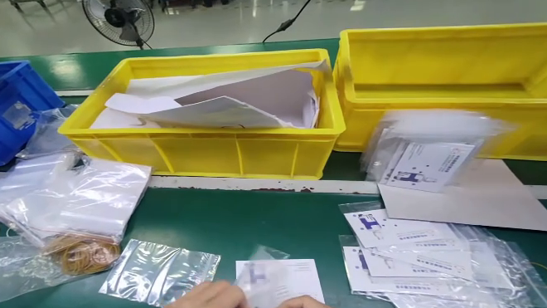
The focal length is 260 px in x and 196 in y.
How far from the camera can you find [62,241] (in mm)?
358

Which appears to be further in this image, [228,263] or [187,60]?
[187,60]

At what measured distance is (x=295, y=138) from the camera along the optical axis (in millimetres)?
425

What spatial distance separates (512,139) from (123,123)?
70.4 centimetres

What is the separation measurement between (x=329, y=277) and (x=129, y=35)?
161.9 centimetres

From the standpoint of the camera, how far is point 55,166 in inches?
19.52

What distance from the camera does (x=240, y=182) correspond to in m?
0.51

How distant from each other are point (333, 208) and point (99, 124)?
0.47 m

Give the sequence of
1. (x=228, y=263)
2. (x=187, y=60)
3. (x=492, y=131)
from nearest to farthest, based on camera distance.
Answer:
(x=228, y=263) → (x=492, y=131) → (x=187, y=60)

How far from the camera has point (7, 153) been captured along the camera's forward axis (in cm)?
53.7

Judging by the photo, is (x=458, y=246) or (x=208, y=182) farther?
(x=208, y=182)

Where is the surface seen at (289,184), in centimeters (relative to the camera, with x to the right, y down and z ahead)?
(2.9, 7.9, 51.3)

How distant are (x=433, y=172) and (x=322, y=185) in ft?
0.57

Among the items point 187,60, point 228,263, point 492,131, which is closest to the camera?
point 228,263

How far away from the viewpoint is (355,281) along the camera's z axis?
368 millimetres

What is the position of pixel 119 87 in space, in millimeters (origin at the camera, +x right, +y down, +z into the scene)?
(-344, -199, 566)

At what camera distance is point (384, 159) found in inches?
19.48

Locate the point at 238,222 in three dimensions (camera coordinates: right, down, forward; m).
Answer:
(-0.060, 0.157, 0.439)

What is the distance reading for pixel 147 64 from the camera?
24.90 inches

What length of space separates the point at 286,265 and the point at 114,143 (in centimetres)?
46.0

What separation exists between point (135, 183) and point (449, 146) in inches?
21.20

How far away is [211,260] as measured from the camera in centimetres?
38.2

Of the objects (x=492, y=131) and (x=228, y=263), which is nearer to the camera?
(x=228, y=263)
